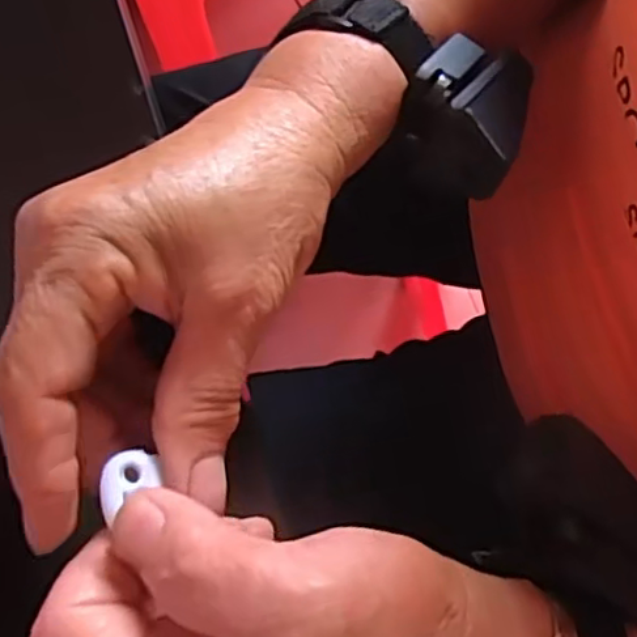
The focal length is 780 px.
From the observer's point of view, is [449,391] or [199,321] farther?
[449,391]

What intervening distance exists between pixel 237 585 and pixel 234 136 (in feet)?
0.387

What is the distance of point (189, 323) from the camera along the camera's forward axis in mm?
213

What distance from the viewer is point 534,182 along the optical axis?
1.011ft

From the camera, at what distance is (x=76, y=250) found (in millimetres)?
198

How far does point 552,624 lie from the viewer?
0.226 m

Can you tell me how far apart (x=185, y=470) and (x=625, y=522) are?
0.130 metres

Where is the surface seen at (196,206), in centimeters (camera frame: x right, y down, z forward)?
(-3.2, -3.0, 20.7)

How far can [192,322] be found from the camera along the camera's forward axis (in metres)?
0.213

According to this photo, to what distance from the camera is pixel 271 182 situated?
220 mm

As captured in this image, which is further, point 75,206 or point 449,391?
point 449,391

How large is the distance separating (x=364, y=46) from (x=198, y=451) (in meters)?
0.138

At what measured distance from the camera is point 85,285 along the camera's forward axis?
0.198m

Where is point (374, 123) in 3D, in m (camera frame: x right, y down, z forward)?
(0.019, -0.065, 0.251)

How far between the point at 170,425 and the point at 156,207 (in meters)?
0.059

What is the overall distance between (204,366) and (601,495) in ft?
0.401

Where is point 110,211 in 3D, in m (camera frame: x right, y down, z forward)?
(-0.053, -0.028, 0.201)

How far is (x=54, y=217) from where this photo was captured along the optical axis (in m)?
0.201

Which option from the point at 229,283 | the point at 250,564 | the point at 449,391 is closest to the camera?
the point at 250,564

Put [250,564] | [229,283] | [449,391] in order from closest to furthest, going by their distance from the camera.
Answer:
[250,564]
[229,283]
[449,391]

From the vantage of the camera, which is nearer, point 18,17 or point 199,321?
point 199,321

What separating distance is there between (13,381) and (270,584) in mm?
77

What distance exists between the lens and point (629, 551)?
9.39 inches
